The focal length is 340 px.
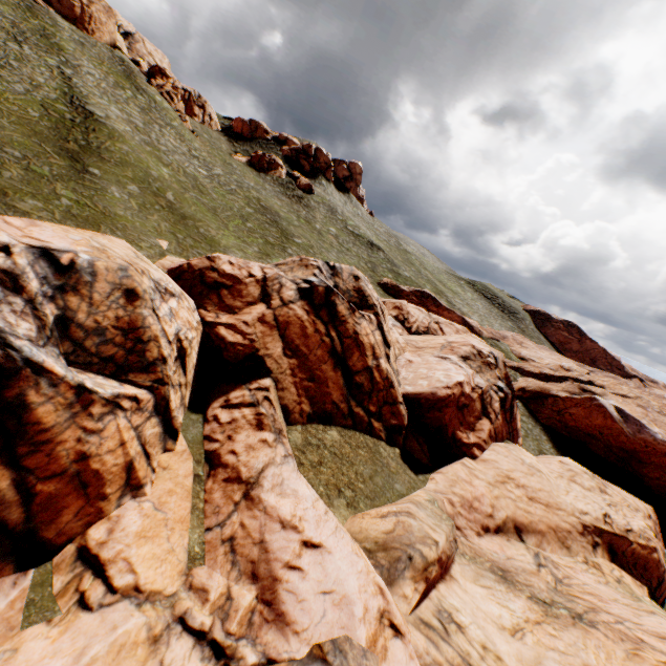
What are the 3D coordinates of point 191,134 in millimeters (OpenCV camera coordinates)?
(-20854, -29265, 49482)

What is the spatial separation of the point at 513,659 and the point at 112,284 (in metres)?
19.3

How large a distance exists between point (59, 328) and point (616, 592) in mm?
26851

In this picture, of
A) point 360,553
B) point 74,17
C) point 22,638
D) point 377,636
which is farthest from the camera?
point 74,17

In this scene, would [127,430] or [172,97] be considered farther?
[172,97]

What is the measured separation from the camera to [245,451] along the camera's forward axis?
47.5ft

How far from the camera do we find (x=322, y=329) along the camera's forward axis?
20.4 m

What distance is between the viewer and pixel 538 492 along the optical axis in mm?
21478

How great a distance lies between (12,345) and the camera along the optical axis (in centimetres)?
843

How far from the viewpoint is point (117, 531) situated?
1036cm

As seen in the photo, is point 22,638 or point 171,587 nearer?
point 22,638

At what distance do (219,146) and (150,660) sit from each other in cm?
6221

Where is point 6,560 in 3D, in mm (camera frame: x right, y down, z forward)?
(-8370, 5838, 8648)

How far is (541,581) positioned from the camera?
618 inches

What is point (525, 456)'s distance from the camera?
79.5 ft

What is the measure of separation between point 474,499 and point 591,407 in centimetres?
2413

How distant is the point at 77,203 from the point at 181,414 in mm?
17526

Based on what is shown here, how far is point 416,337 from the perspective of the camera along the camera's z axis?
1376 inches

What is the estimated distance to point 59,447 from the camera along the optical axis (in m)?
9.18

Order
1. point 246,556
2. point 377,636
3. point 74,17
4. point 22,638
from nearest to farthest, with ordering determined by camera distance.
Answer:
point 22,638
point 377,636
point 246,556
point 74,17

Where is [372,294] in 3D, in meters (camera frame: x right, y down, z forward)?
(3.05, -2.97, 25.52)

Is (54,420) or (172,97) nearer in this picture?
(54,420)

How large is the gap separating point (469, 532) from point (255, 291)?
1777cm
